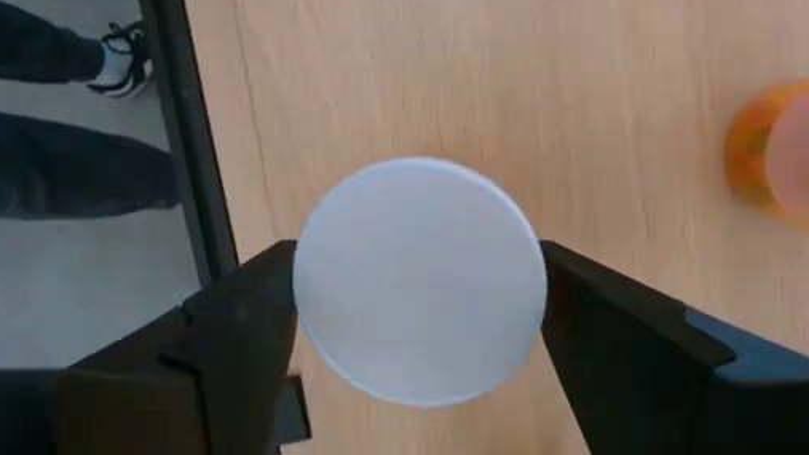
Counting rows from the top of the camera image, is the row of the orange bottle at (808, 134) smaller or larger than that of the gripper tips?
The row number is smaller for the orange bottle at (808, 134).
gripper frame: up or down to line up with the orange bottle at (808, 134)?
It's up in the gripper's frame.
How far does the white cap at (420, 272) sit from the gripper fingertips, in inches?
The white cap at (420, 272) is 0.8 inches away.
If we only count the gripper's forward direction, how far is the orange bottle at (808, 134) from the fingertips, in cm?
About 0.6 centimetres.
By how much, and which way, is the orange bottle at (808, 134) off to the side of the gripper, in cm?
Best guess: 7.9 centimetres right.
